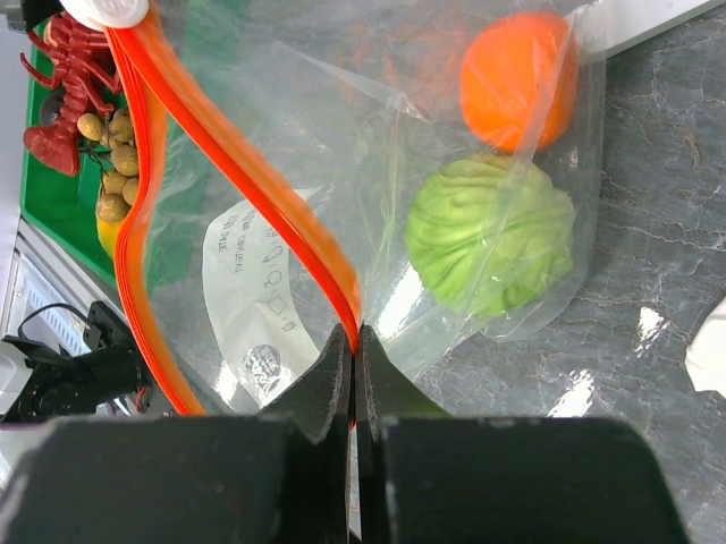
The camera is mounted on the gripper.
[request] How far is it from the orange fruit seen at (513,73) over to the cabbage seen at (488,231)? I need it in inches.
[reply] 3.2 inches
